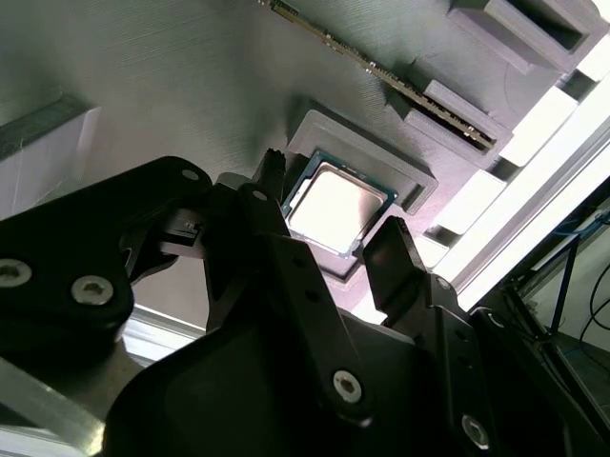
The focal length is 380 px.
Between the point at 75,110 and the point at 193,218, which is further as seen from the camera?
the point at 75,110

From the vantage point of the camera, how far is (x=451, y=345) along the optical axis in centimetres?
8.7

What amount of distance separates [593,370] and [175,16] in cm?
194.0

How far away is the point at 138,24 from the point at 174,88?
22 millimetres

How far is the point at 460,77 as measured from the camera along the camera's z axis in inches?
5.31

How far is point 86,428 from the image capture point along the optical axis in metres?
0.06

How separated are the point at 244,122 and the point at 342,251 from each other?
0.07m

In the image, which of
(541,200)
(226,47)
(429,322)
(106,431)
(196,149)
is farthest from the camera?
(541,200)

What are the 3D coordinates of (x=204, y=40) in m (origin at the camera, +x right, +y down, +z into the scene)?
(-0.034, -0.064, 0.128)

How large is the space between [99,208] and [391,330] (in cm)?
7.5

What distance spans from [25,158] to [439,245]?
0.17 m

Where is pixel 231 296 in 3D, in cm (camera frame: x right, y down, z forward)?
(-1.8, 1.8, 9.5)

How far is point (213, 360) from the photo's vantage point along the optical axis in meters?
0.07

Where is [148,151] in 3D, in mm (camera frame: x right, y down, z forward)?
(-62, -30, 150)

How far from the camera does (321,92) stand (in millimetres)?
138

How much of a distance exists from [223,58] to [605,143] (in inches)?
6.21

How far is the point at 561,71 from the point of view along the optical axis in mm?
113

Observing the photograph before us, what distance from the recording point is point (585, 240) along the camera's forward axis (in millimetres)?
1046

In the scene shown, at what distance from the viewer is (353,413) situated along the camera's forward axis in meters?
0.06

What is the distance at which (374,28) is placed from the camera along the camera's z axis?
0.13m

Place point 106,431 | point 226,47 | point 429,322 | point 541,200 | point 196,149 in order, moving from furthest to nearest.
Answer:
point 541,200, point 196,149, point 226,47, point 429,322, point 106,431

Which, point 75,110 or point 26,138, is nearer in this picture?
point 26,138

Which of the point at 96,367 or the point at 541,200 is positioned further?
the point at 541,200
